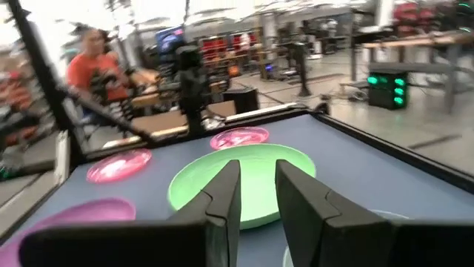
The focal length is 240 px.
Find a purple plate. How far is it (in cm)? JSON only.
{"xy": [106, 210], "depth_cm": 43.0}
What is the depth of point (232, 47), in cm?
469.1
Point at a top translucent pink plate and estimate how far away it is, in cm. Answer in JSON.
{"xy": [246, 136], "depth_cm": 70.5}
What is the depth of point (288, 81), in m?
4.969
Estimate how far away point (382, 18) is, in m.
3.527
